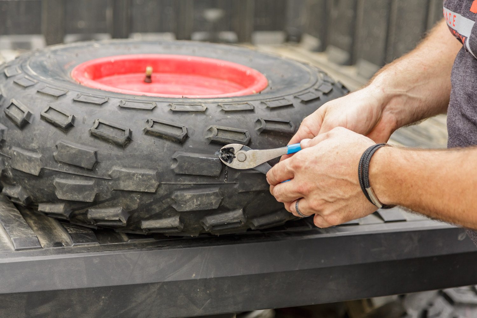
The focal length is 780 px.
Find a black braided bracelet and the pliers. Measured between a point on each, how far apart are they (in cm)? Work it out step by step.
Black braided bracelet: pixel (366, 176), depth: about 73.5 cm
Pliers: pixel (252, 156), depth: about 81.9 cm
Difference in the image plane: about 10.8 cm
Depth difference = 81.9 - 73.5 = 8.4 cm
Straight-line distance = sqrt(difference in the image plane^2 + depth difference^2) = sqrt(10.8^2 + 8.4^2) = 13.7 cm
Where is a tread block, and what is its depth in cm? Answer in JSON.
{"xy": [196, 164], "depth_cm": 81.1}
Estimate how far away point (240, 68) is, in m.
1.09
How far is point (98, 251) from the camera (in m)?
0.84
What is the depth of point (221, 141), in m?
0.82
